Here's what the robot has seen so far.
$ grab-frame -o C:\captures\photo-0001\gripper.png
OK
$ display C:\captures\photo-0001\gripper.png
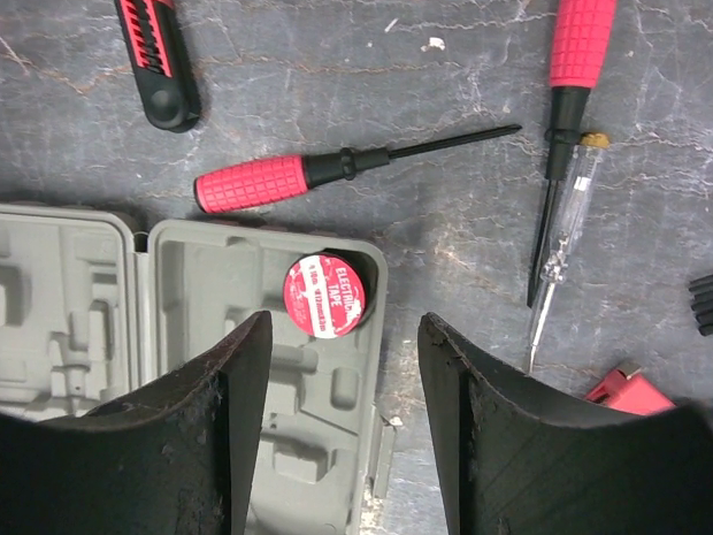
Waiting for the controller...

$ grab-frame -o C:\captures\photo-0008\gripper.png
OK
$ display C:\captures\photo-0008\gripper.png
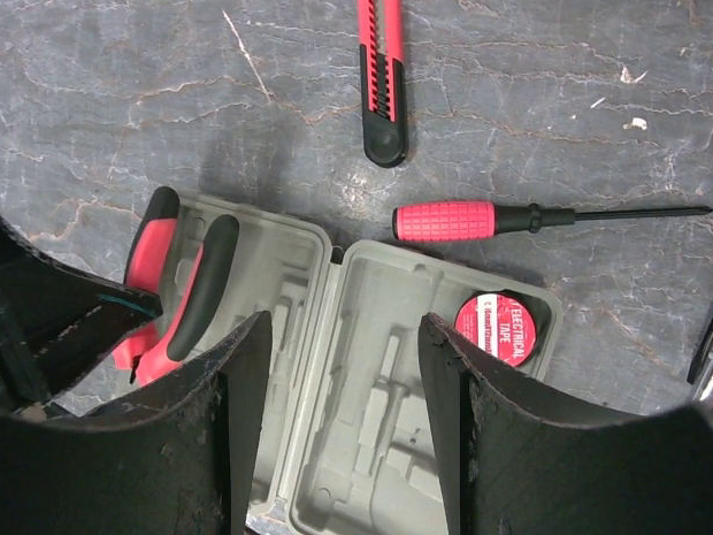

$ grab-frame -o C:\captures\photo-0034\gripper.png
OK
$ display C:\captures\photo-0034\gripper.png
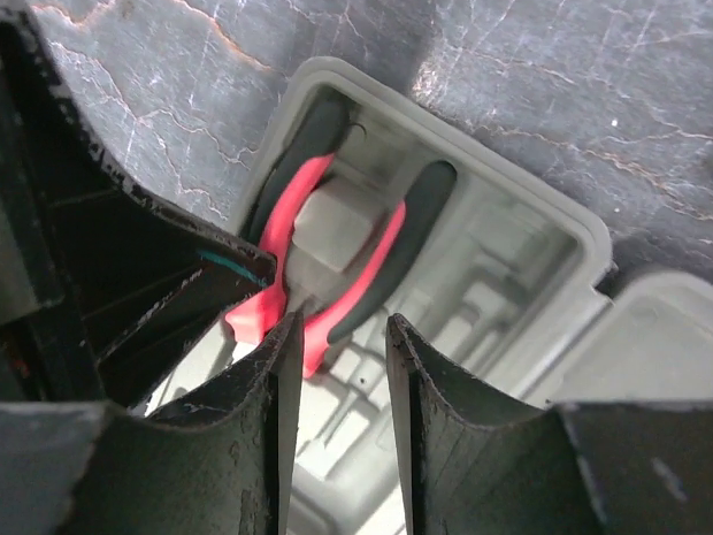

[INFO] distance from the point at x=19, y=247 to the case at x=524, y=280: 15 cm
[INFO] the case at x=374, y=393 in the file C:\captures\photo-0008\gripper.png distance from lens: 29 cm
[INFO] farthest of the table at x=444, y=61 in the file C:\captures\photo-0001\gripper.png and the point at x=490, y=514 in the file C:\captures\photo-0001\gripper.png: The table at x=444, y=61 in the file C:\captures\photo-0001\gripper.png
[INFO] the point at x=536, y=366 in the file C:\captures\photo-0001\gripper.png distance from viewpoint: 25 cm
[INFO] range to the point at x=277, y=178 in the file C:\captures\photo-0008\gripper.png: 29 cm
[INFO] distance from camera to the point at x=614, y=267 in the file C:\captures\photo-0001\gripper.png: 23 cm
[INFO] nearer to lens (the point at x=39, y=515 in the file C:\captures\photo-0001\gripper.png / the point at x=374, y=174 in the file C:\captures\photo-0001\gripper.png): The point at x=39, y=515 in the file C:\captures\photo-0001\gripper.png
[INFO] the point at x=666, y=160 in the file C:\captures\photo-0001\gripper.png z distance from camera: 22 cm
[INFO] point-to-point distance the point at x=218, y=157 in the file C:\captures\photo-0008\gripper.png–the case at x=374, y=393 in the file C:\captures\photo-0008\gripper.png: 19 cm
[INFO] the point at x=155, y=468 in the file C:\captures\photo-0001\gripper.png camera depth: 6 cm
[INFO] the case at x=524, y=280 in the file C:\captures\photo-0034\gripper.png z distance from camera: 17 cm
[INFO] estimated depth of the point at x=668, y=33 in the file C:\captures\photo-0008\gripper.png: 23 cm
